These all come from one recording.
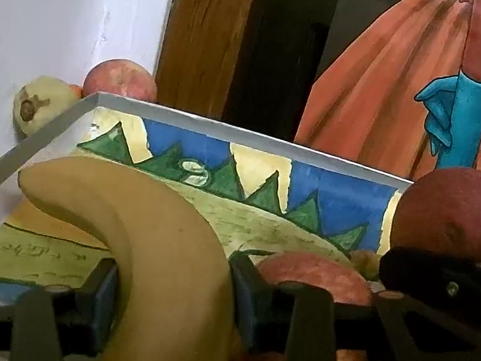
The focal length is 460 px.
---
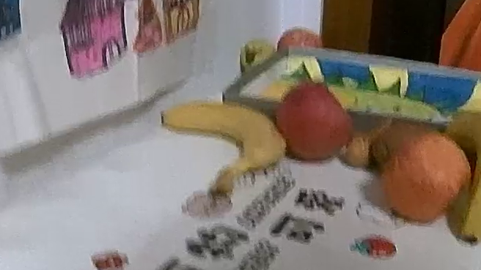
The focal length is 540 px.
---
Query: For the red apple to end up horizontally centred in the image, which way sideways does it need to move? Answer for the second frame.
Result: left
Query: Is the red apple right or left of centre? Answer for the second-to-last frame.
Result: left
